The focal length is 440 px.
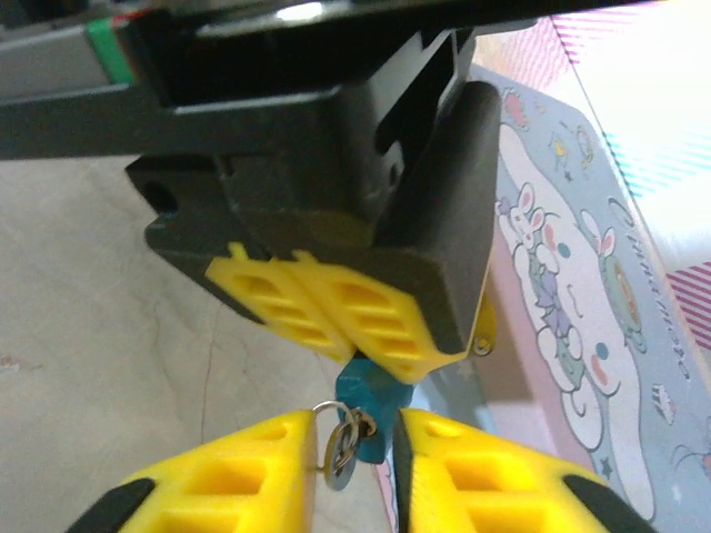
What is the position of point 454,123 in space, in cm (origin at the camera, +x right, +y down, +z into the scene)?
(1.9, -2.6, 7.9)

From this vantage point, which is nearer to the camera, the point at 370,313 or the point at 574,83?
the point at 370,313

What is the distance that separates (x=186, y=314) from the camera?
0.463 ft

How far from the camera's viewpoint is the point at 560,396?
0.121 meters

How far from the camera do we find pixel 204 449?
7.4 cm

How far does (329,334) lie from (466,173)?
1.69 inches

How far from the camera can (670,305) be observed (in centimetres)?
19.6

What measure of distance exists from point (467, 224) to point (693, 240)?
1.676ft

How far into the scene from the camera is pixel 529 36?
452mm

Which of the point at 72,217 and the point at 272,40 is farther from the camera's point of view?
the point at 72,217

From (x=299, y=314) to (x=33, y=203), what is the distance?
94 mm

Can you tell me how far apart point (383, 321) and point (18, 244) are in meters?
0.107

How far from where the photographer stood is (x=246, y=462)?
72mm

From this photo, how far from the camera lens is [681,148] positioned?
452 millimetres

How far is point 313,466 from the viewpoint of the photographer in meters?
0.084

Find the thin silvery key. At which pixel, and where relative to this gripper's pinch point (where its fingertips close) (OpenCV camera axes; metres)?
(348, 453), offset (-0.002, 0.005, 0.000)

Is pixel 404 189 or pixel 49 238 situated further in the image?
pixel 49 238

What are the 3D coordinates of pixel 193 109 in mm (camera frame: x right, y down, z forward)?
(-17, -17, 47)
